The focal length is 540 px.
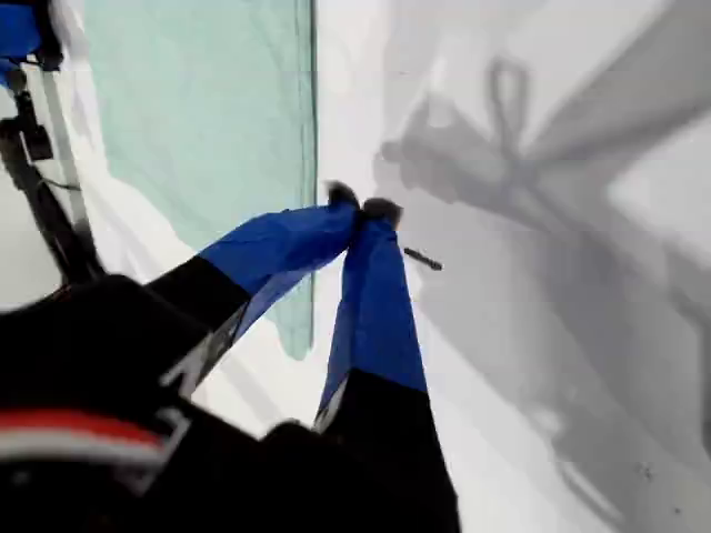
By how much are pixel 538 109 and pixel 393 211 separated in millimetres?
65

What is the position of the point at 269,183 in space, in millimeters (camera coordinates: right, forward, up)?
(-38, 249, 38)

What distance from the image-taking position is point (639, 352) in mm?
133

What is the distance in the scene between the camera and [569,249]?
0.459 feet

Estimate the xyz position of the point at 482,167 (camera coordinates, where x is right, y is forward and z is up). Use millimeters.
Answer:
(37, 153, 28)

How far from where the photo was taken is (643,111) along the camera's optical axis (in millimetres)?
115

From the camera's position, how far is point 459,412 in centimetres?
19.3

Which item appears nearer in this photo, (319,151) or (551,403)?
(551,403)

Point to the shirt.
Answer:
(212, 123)

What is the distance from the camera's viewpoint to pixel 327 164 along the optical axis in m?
0.21

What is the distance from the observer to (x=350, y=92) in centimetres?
18.9

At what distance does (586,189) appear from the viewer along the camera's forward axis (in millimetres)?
131

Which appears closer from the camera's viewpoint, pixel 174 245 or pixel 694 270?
pixel 694 270

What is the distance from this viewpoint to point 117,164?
0.43 metres

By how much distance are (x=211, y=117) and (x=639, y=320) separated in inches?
8.63

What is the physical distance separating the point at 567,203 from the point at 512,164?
1.8 cm

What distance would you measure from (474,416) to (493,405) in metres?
0.01

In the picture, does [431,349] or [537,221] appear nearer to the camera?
[537,221]
